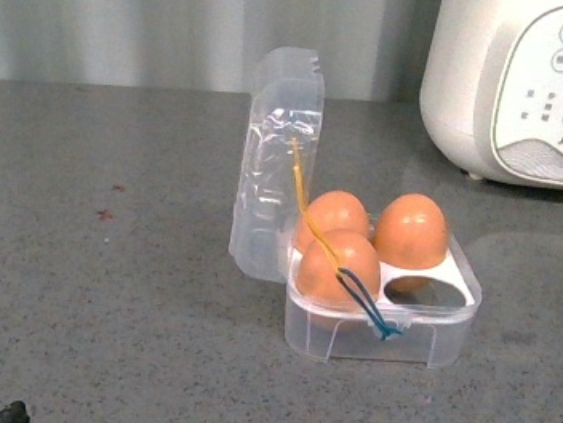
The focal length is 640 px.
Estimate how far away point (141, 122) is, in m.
0.644
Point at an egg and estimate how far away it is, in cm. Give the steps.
Location: (413, 234)
Edges: (375, 231), (448, 231)
Span in the image = 448 - 375 = 73 px
Physical span ~ 3.9 cm
Depth = focal length * physical span / span in the image = 640 * 3.9 / 73 = 34.2 cm
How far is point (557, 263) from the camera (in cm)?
43.6
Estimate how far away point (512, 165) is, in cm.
50.0
